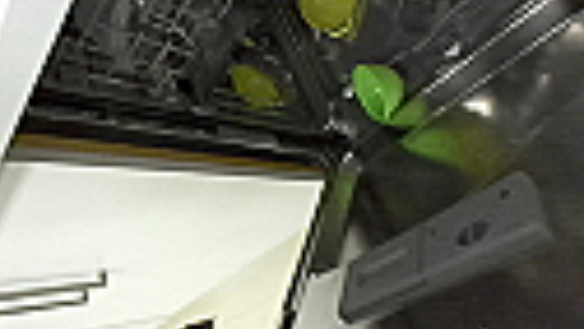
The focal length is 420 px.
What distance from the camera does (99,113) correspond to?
511 mm

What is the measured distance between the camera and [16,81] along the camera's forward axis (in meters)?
0.298

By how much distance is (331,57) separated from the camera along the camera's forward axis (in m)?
0.899

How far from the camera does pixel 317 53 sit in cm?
89.9

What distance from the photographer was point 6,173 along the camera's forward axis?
0.437 meters

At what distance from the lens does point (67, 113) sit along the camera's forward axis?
1.488 feet

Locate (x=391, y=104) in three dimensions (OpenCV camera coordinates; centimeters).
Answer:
(18.4, -11.2, 77.7)

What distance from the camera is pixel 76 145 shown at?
478mm

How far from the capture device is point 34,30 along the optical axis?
269mm

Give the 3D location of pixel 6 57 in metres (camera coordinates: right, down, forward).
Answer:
(-0.194, -0.073, 0.279)

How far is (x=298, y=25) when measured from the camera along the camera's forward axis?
88.5 centimetres
